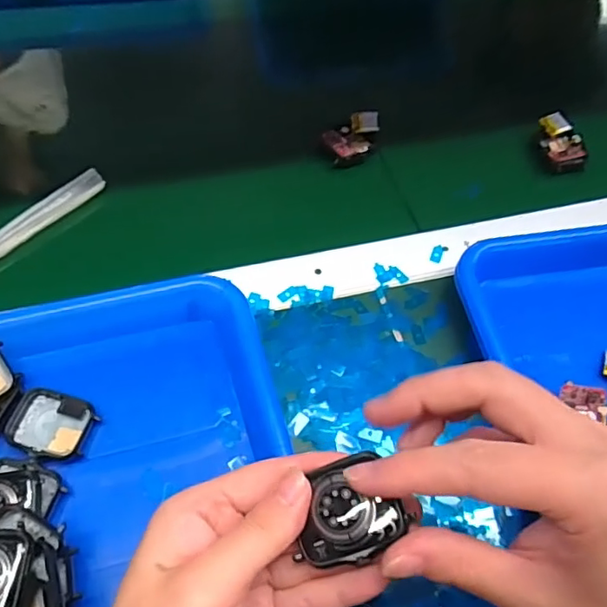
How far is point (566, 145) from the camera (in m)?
0.462
